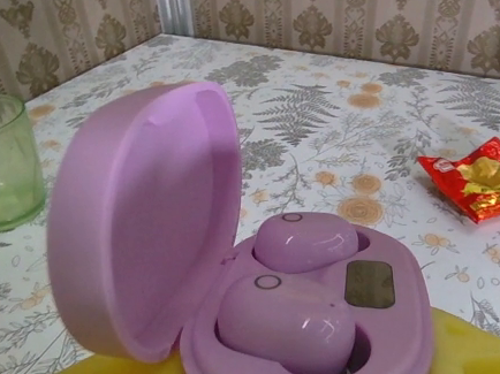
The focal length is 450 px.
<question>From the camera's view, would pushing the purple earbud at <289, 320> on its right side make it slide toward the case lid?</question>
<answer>yes</answer>
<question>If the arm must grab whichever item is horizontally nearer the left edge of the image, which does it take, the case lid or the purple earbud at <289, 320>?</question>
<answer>the case lid</answer>
